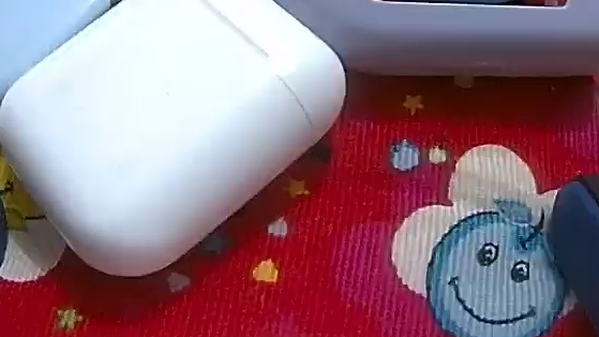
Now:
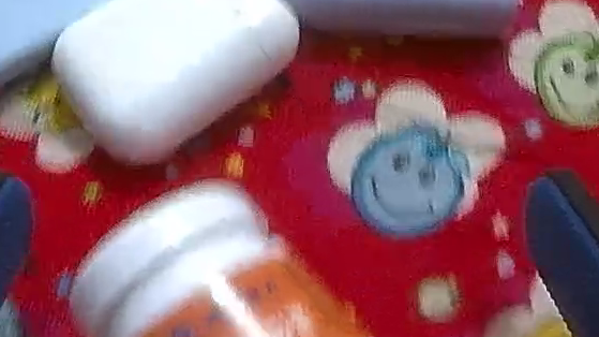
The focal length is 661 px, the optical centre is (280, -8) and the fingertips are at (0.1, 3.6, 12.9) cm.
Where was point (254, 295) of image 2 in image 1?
out of view
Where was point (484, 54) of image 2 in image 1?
[573, 96]
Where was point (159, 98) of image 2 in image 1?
[158, 181]
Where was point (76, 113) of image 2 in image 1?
[37, 201]
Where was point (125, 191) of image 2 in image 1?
[114, 314]
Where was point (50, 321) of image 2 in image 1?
out of view
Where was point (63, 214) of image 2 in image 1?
out of view
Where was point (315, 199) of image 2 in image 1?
[380, 310]
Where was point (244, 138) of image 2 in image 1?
[276, 230]
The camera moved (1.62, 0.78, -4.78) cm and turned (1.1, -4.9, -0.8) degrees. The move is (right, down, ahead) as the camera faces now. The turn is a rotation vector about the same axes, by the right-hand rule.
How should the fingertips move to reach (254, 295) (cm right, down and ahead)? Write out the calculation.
Match in image 1: out of view, so can't triangulate
Estimated depth ≈ 9.7 cm
Right of the camera ≈ -0.4 cm
Down from the camera ≈ 4.8 cm
From the fingertips = (right, down, depth) − fingertips = (-0.4, 4.8, 9.7) − (0.1, 3.6, 12.9) = (-0.5, 1.2, -3.2) cm
Between the fingers? maybe
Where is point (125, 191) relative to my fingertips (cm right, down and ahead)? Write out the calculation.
Match in image 1: (114, 314)
Lens distortion: too large to triangulate
Estimated depth ≈ 14.6 cm
Right of the camera ≈ -3.6 cm
Down from the camera ≈ 4.6 cm
From the fingertips = (right, down, depth) − fingertips = (-3.6, 4.6, 14.6) − (0.1, 3.6, 12.9) = (-3.7, 1.0, 1.7) cm
Between the fingers? maybe
